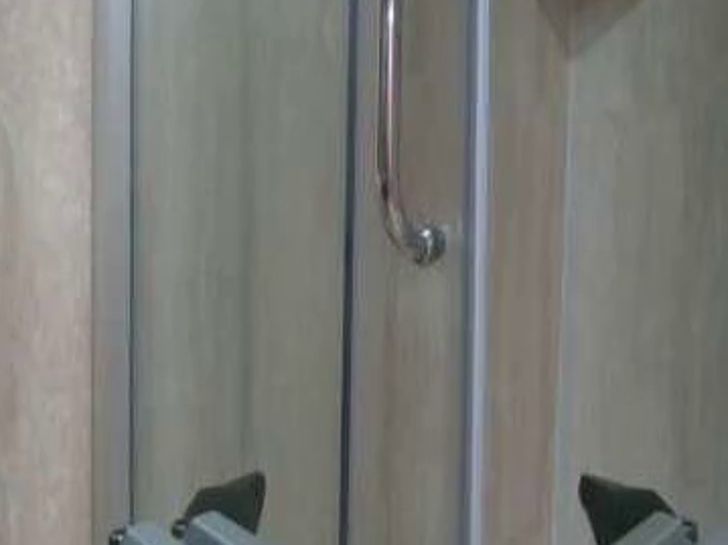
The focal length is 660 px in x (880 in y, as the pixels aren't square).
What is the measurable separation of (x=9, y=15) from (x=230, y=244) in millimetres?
299

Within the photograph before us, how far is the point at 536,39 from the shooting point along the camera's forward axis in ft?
3.810

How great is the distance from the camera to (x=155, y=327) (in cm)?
65.2

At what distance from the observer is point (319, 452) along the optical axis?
0.434m

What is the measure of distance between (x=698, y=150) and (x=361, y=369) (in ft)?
2.790

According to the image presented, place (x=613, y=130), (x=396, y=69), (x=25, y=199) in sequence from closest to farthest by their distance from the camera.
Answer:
(x=396, y=69)
(x=25, y=199)
(x=613, y=130)

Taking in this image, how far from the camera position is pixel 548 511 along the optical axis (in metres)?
1.252

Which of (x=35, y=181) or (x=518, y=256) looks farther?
(x=518, y=256)

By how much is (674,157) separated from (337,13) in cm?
83.3

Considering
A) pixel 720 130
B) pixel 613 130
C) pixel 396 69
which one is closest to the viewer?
pixel 396 69

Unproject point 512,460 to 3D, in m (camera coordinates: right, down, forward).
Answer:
(0.266, 0.253, 1.177)

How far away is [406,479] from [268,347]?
145mm

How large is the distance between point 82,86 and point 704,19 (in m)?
0.914

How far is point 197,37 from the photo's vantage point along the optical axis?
596mm

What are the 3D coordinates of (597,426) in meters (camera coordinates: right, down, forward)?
(0.421, 0.208, 1.177)

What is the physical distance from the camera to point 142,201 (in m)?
0.668

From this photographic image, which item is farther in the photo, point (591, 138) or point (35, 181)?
point (591, 138)

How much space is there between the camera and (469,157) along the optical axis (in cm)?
38.3

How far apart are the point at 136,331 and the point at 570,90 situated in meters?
0.877

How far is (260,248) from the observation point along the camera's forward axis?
0.504 metres

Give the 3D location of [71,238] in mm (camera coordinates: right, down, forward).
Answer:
(-298, -27, 684)

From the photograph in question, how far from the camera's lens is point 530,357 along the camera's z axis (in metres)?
1.180

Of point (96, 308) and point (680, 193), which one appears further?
point (680, 193)
